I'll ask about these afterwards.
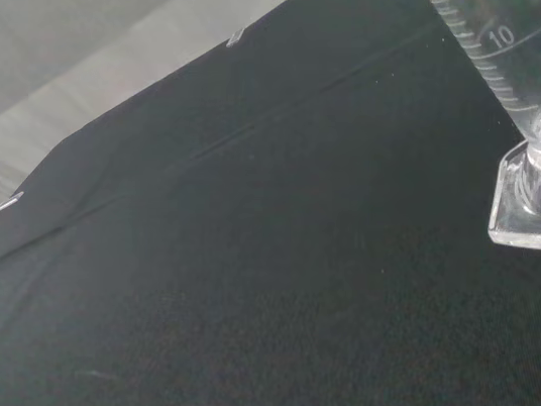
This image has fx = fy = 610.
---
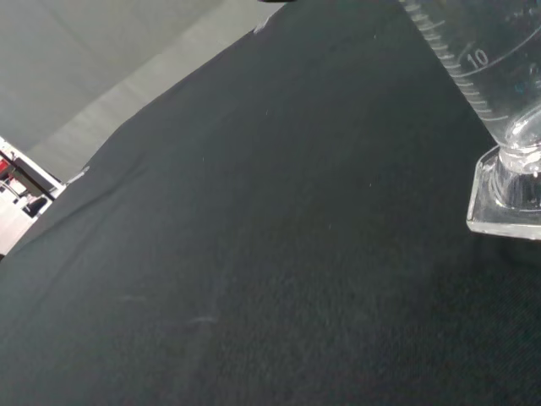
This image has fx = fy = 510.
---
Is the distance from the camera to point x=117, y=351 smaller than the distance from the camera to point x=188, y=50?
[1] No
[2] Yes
2
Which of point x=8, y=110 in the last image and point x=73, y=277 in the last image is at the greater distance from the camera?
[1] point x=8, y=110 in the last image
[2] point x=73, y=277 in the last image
1
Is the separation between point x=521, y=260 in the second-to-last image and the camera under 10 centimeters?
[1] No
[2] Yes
1
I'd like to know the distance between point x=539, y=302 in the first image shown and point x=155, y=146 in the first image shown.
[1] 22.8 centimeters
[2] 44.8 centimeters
2
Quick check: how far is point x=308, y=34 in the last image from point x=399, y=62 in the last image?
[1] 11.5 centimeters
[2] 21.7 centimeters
2
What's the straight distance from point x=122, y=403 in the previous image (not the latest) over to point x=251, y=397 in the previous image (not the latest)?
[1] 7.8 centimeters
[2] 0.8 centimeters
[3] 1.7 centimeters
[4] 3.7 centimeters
1
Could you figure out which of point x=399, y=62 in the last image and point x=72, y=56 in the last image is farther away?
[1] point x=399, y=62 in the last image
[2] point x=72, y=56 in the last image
2
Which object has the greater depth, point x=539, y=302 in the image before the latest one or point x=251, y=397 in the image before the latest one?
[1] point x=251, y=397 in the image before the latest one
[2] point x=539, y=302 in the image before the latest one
1
